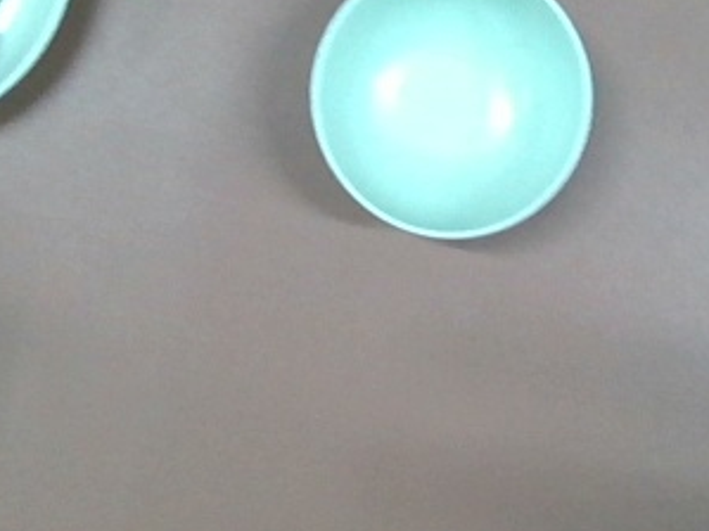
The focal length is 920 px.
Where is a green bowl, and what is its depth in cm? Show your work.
Location: (451, 74)
Opposite edges: (311, 97), (591, 97)
Size in the image = 591 − 311 = 280 px
Real size ≈ 13.5 cm
Depth = focal length × real size / size in the image = 920 × 13.5 / 280 = 44.4 cm
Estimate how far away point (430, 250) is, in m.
0.504
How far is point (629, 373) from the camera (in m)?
0.518
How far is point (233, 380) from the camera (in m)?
0.504
